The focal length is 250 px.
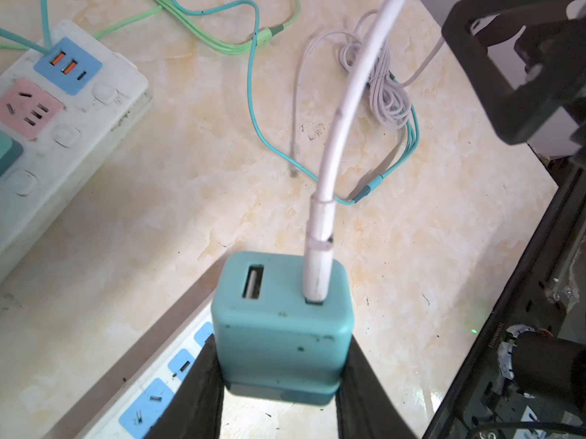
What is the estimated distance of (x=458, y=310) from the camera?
30.7 centimetres

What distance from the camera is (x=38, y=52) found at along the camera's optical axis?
16.6 centimetres

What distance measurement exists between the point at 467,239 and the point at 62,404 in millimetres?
428

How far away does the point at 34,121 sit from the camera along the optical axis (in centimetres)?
16.2

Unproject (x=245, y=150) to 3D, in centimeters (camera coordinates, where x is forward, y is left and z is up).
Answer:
(24.2, 4.8, 6.5)

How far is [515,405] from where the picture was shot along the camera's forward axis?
11.80 inches

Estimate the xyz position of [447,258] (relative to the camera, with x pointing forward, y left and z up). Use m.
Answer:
(0.310, -0.183, -0.043)

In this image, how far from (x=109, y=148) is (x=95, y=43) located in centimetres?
7.7

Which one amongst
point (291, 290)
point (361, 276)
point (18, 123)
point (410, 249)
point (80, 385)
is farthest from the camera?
point (410, 249)

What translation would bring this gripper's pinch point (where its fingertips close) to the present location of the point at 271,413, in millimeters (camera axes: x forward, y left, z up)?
(130, 12, -115)

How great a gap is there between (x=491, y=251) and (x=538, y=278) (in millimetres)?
71

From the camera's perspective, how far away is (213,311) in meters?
0.067

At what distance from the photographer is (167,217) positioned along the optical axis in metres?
0.212

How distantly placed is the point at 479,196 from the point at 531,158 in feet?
0.413

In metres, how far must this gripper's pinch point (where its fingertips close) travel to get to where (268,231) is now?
0.151

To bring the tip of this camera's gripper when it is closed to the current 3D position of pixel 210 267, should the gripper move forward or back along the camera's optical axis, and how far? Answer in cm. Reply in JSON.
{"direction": "forward", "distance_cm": 12.4}

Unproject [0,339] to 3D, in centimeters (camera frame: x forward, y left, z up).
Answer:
(16.8, 21.4, -8.2)

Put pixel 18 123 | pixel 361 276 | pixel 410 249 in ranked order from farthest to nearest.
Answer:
1. pixel 410 249
2. pixel 361 276
3. pixel 18 123

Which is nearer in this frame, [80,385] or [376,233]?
[80,385]

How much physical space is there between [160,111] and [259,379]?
23.1 cm

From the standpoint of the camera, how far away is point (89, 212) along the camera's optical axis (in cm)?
19.3

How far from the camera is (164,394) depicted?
0.573ft

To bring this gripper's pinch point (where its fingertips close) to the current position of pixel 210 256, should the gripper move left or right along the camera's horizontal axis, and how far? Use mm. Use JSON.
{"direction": "left", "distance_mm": 68}

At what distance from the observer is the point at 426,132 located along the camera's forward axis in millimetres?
322

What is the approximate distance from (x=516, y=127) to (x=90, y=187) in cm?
28.2

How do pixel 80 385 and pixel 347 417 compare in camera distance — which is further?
pixel 80 385

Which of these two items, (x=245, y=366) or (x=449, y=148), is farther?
(x=449, y=148)
